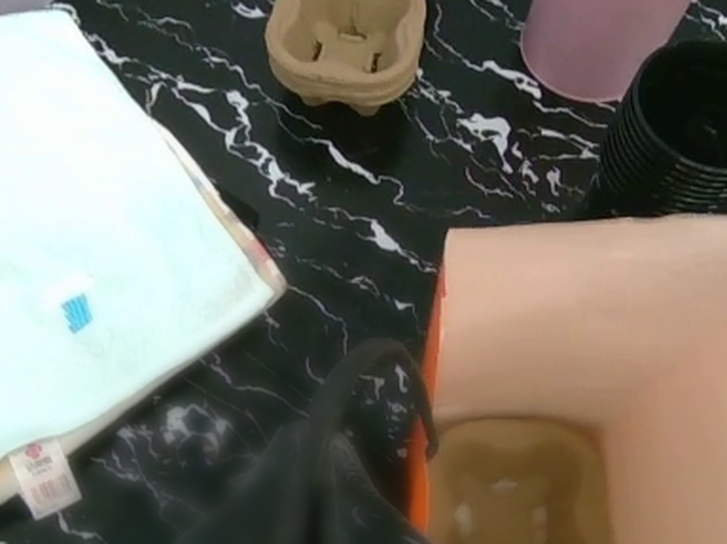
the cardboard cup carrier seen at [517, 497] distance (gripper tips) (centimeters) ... 28.6
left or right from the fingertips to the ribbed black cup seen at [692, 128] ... right
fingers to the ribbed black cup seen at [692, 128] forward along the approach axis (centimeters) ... 31.7
